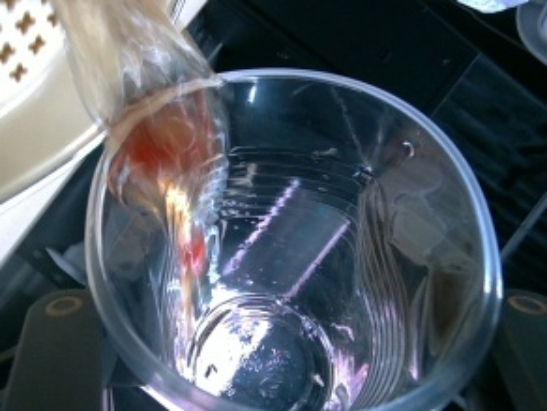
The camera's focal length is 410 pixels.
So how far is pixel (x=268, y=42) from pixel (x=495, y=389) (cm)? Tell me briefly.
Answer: Roughly 180.8 centimeters in a straight line.
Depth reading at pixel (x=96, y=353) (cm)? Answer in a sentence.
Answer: Pixel (x=96, y=353) sits about 5.8 centimeters away.
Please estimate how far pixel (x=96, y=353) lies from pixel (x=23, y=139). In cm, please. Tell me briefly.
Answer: Looks like 10.8 centimeters.
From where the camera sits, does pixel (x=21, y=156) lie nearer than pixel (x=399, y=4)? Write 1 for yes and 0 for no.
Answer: 1
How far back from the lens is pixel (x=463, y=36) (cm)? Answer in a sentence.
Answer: It's roughly 170.0 centimeters from the lens.
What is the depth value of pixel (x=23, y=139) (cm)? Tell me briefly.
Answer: 13.4 centimeters.
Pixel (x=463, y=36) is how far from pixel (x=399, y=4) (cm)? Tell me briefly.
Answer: Somewhere around 33.8 centimeters.
